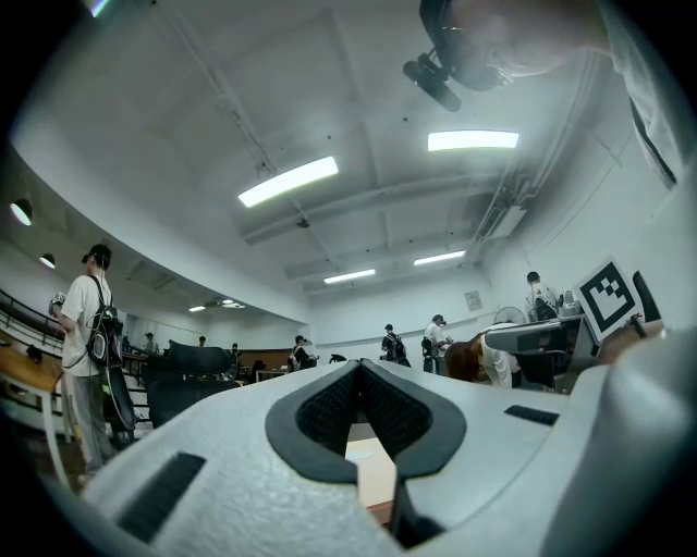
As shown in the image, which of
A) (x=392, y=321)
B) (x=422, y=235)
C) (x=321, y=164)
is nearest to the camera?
(x=321, y=164)

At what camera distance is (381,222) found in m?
3.25

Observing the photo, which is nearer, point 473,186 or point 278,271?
point 473,186

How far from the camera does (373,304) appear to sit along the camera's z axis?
486.7 cm

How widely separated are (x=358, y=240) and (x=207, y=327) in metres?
7.04

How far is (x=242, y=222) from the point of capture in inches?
108.56

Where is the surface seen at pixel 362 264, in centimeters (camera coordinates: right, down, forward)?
(18.6, -34.8, 419.4)

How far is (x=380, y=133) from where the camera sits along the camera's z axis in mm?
1796

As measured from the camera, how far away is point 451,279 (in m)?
4.58

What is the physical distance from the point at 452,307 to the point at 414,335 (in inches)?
54.48

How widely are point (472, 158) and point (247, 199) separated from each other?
132.98 inches

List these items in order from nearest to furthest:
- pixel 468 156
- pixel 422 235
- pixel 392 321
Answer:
1. pixel 468 156
2. pixel 422 235
3. pixel 392 321

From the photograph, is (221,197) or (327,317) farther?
(327,317)

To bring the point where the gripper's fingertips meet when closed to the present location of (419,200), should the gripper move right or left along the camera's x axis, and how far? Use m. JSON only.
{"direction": "right", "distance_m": 1.199}

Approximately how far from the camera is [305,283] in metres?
5.10

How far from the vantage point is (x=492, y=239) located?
3.62 meters

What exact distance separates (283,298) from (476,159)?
5.03 meters

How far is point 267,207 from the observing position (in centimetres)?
259.4

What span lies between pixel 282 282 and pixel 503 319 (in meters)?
6.05

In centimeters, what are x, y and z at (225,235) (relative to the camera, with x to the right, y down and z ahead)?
(-237.6, -79.5, 253.8)

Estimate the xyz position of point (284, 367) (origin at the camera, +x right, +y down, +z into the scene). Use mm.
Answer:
(-2115, 2688, 4408)

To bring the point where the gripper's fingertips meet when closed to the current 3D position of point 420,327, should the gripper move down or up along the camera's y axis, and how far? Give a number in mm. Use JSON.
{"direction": "down", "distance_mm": 1345}

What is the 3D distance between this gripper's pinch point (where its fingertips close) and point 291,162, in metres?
2.75

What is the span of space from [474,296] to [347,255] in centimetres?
388.1

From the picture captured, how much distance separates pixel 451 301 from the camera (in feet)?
14.37

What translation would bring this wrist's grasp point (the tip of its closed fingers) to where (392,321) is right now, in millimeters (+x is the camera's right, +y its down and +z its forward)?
(1076, 1187, 4479)
